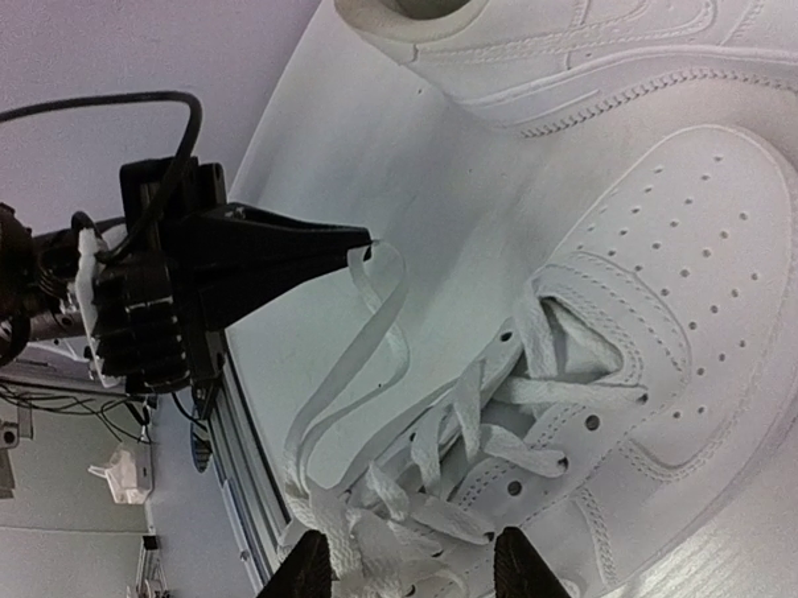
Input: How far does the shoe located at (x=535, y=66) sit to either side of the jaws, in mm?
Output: 47 to the right
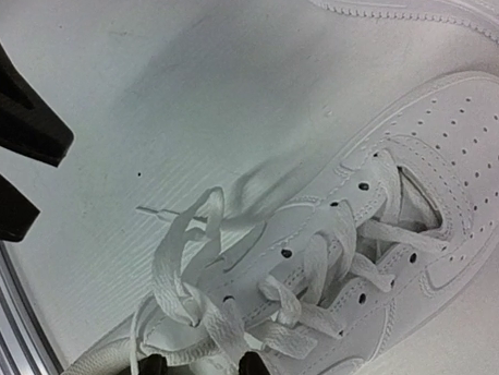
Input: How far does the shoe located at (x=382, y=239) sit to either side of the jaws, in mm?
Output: 62 to the right
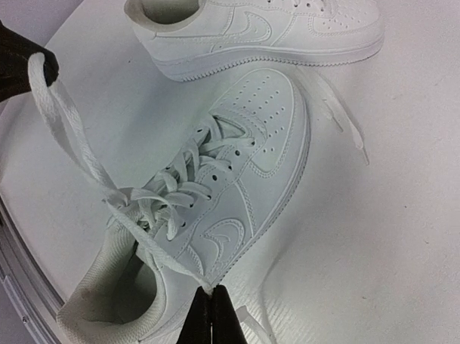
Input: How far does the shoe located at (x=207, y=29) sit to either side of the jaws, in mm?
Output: 7 to the left
